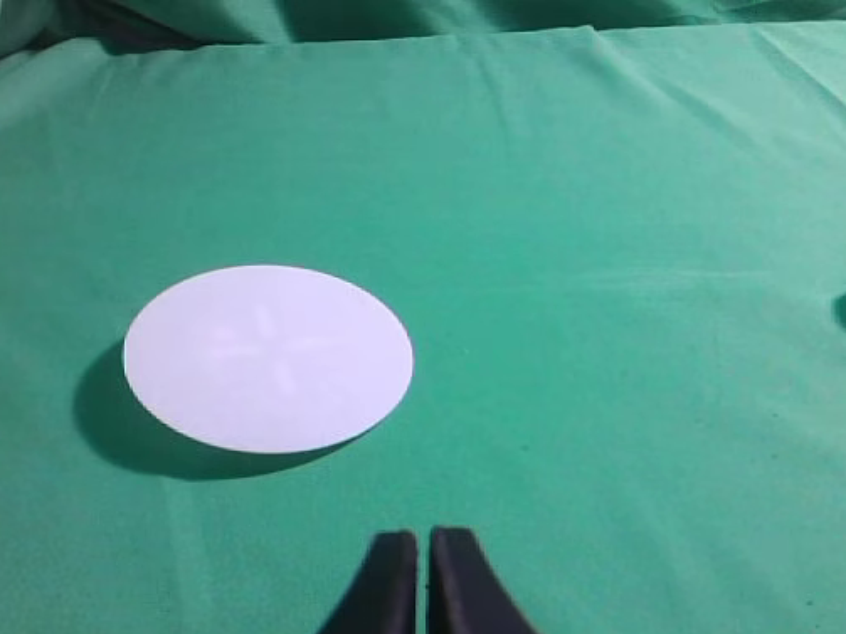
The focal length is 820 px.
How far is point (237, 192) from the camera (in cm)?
46.6
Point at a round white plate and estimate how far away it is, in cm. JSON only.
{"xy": [261, 360], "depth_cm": 33.7}
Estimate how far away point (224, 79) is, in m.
0.595
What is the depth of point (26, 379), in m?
0.340
